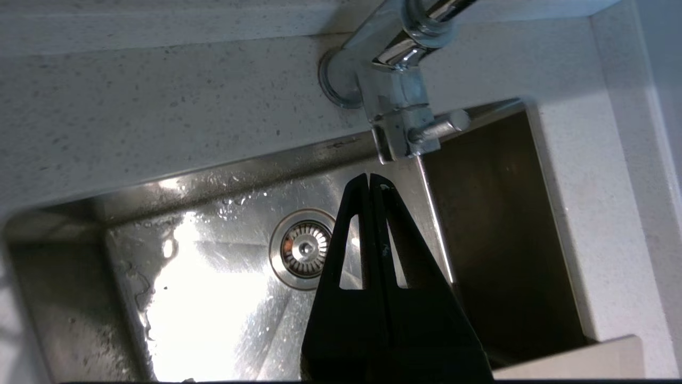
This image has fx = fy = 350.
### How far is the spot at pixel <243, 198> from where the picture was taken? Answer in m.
About 0.479 m

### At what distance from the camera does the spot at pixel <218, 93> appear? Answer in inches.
About 11.4 in

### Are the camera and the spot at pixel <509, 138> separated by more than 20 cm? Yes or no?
Yes

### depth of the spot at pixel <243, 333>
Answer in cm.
About 46.2 cm

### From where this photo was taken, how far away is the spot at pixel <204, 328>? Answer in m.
About 0.446 m

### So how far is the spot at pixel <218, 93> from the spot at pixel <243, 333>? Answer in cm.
About 32.0 cm

